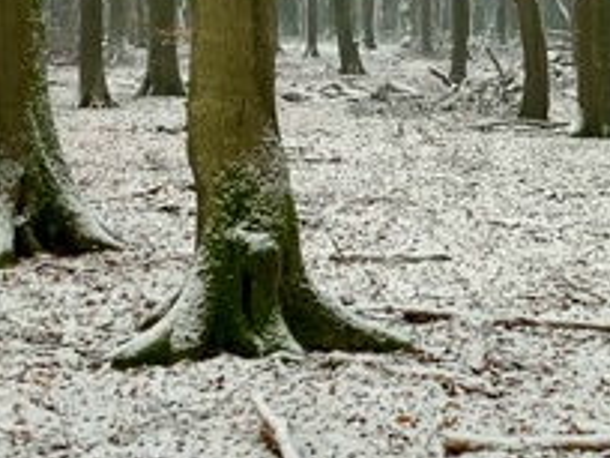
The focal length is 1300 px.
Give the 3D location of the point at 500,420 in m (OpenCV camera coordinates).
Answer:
(0.64, 0.61, 4.24)

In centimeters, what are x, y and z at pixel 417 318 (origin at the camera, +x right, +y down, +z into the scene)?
(49, 38, 563)

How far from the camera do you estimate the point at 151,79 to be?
17.8 m

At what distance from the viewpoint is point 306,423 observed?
420 centimetres

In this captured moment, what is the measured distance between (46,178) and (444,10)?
3975cm

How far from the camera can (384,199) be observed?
924 cm

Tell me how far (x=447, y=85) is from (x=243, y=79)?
14.7 meters

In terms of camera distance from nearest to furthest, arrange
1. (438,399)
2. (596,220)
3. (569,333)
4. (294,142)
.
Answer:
(438,399)
(569,333)
(596,220)
(294,142)

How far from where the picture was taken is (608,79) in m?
13.1

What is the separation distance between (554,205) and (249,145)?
4473 millimetres

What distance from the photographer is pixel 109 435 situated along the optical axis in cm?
415

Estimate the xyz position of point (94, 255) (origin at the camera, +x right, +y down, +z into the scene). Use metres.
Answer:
(-1.10, 0.13, 6.92)

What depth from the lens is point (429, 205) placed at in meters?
8.97

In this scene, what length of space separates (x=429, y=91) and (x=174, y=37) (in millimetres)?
4465

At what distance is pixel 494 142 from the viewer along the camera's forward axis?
1307cm

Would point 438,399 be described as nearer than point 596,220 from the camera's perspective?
Yes

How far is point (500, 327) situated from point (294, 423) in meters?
1.61

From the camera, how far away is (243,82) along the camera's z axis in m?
4.87

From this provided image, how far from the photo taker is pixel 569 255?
7184 millimetres

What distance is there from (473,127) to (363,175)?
437 cm

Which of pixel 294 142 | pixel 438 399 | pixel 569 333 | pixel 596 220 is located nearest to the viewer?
pixel 438 399

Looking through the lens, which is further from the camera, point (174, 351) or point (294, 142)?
point (294, 142)

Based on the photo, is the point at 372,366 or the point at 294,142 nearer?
the point at 372,366
